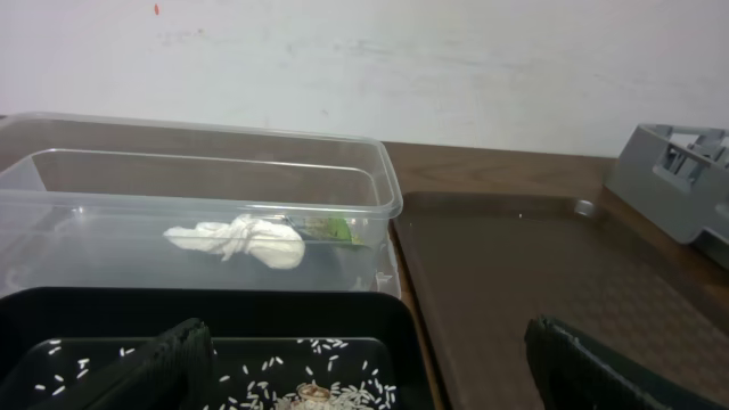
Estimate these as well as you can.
point 553,256 camera depth: 40.0 centimeters
sensor-to-point 701,165 distance: 44.3 centimeters
camera-to-point 383,297 distance: 26.9 centimeters
greater camera distance (point 385,224, point 605,215): Point 605,215
proximity winner point 576,64 vs point 347,297: Point 347,297
